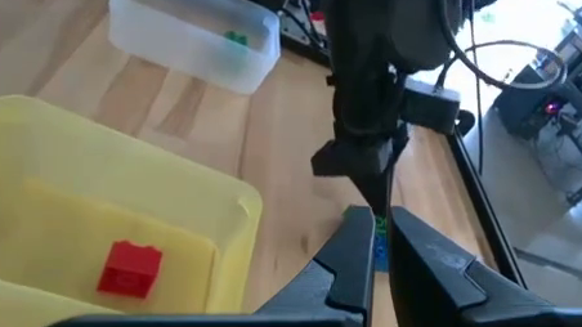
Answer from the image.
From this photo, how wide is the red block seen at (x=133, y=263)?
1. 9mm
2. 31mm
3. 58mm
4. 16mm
2. 31mm
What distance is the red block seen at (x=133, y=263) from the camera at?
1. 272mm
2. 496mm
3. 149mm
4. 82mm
1. 272mm
